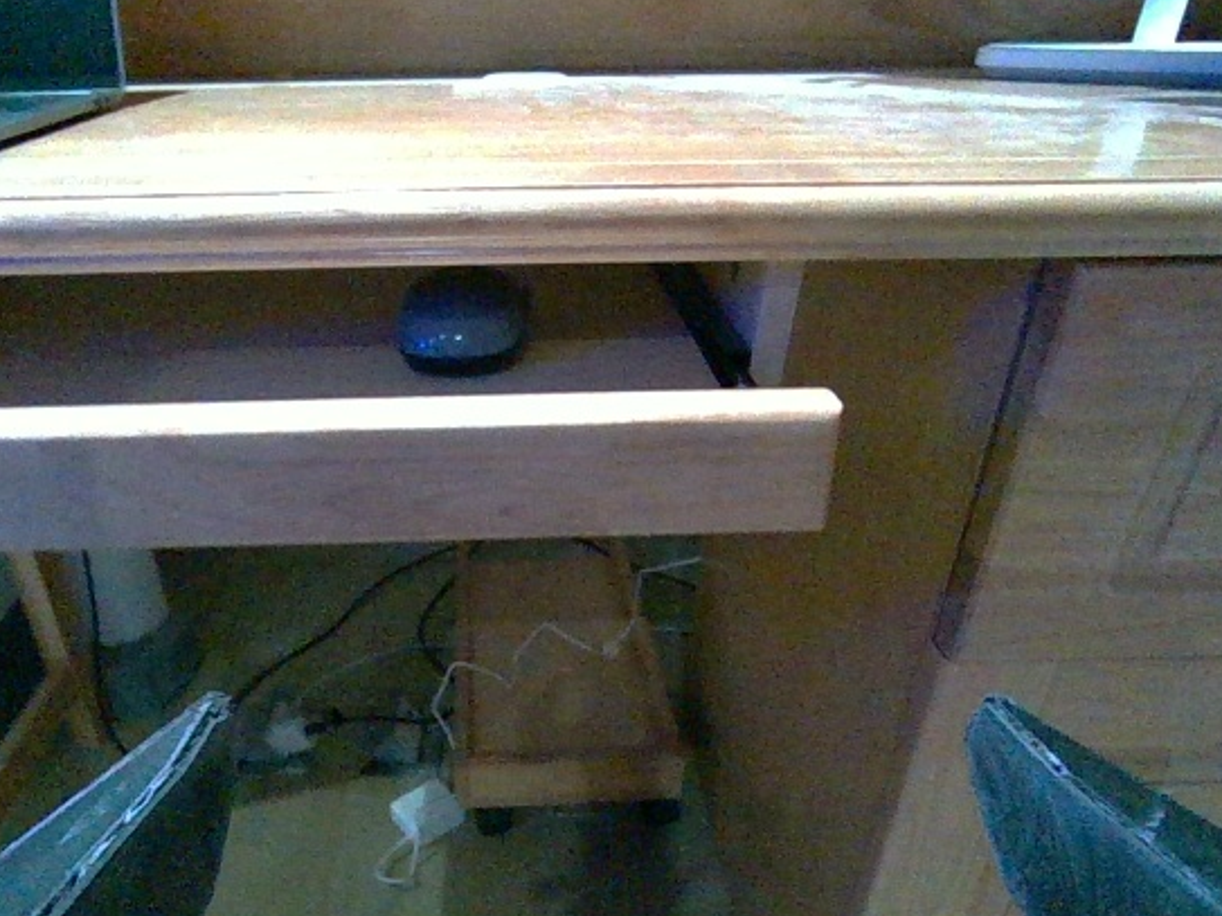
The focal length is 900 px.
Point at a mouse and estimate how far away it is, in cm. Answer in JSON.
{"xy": [460, 320], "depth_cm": 33.0}
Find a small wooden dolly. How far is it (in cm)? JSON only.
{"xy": [556, 678], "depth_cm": 109.7}
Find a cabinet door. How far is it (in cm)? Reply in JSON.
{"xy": [1126, 428], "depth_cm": 36.8}
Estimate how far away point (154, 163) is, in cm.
37.7
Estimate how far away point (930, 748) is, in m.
0.474
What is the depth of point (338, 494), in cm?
28.5
